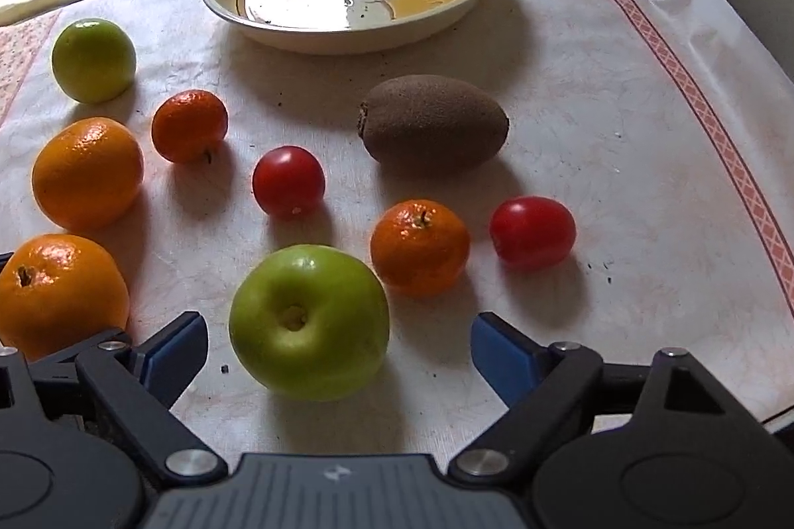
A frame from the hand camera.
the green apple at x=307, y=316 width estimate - 5.1 cm
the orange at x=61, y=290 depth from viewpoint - 16.2 cm
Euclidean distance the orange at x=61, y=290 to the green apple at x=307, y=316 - 9.5 cm
